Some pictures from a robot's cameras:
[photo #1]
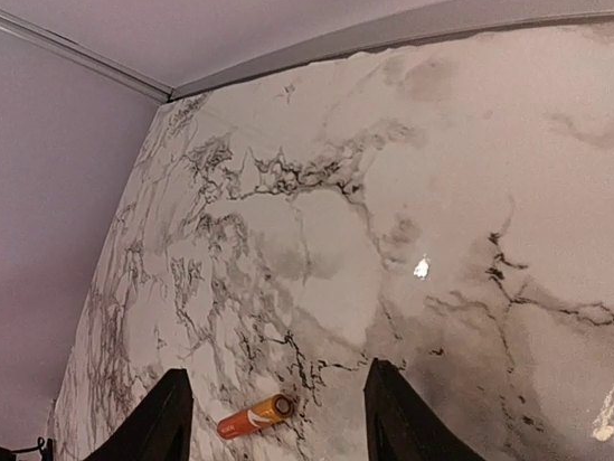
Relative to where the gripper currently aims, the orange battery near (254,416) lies 0.01 m left and 0.05 m down.
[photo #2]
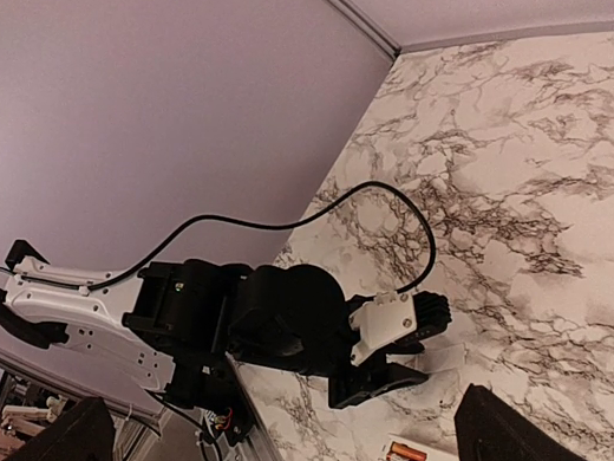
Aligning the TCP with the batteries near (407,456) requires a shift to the right.
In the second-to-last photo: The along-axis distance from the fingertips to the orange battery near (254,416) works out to 0.02 m.
